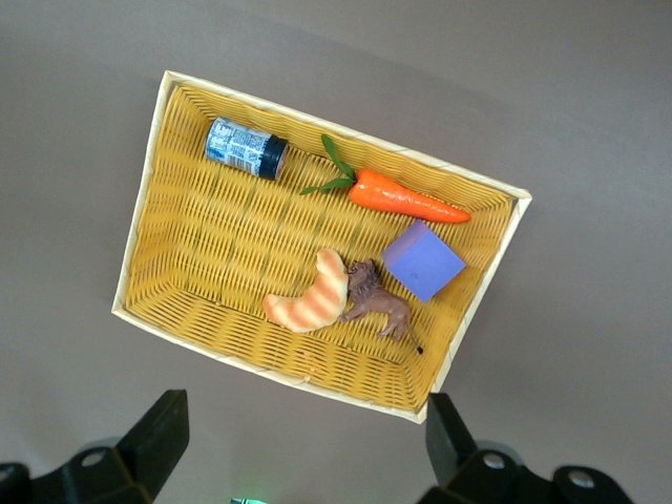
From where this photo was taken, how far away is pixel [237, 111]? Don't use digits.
Four hundred twenty-four millimetres
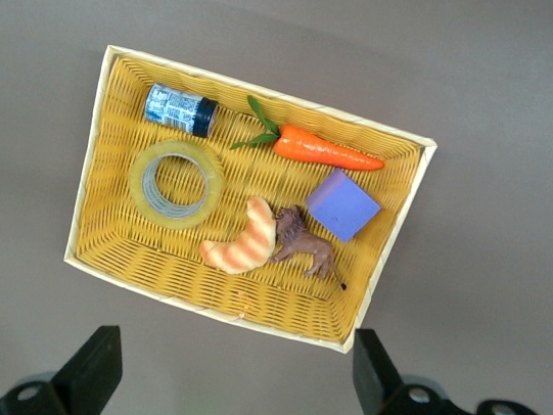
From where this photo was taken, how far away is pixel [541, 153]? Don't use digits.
Five hundred seventeen millimetres
